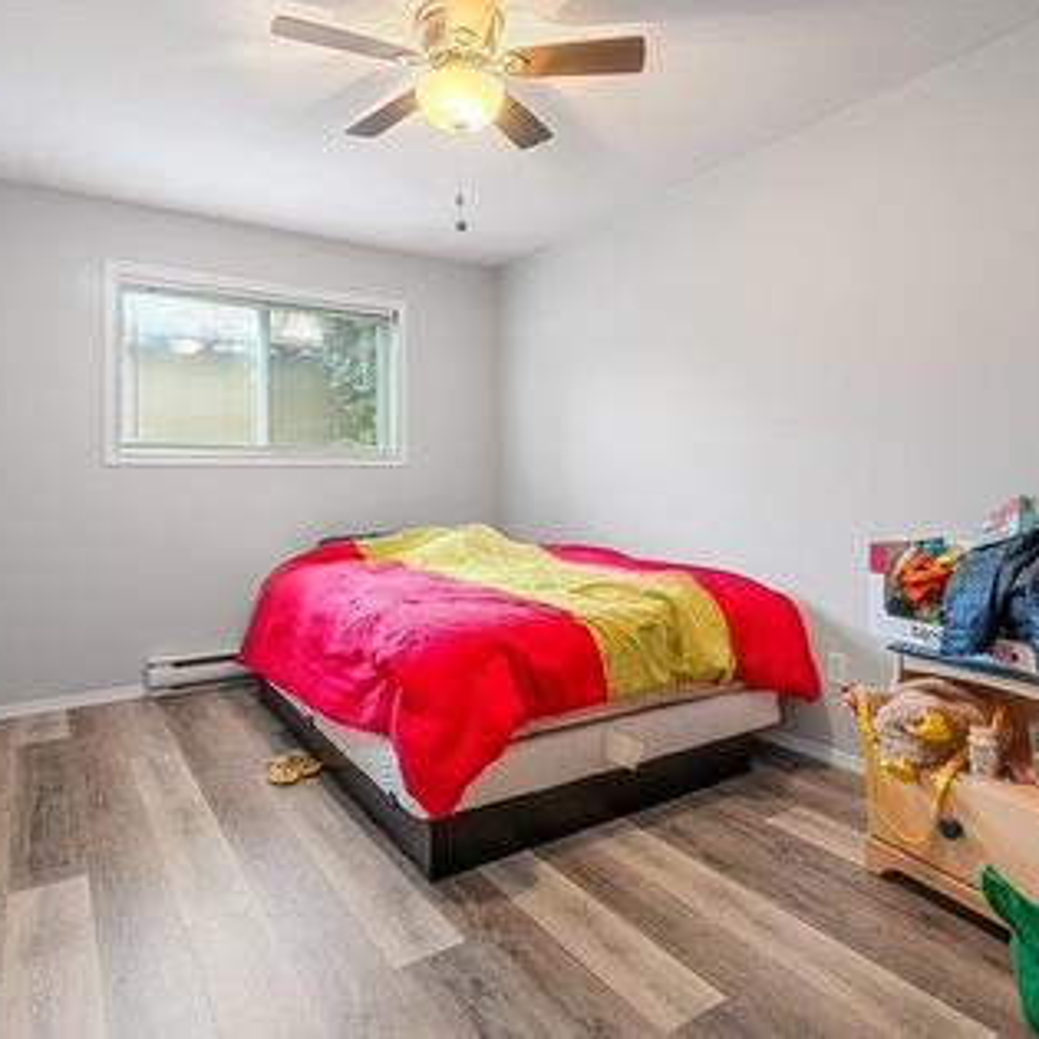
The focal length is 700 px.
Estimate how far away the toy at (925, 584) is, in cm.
198.9
